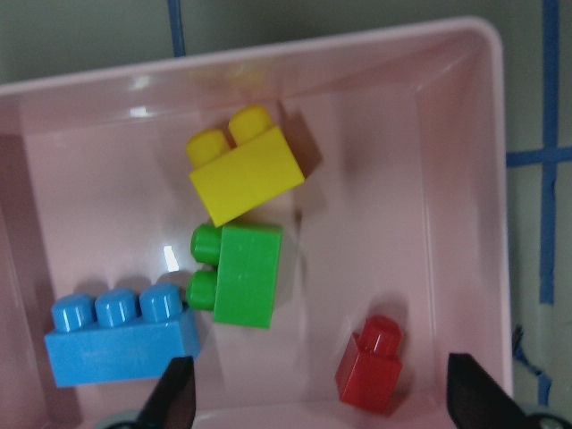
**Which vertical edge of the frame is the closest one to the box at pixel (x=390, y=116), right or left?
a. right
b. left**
a.

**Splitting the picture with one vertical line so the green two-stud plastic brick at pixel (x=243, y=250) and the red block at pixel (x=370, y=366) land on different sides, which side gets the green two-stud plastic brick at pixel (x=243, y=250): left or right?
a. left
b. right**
a.

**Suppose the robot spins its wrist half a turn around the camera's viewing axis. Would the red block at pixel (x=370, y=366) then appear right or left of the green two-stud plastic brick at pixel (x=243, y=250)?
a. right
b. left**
b.

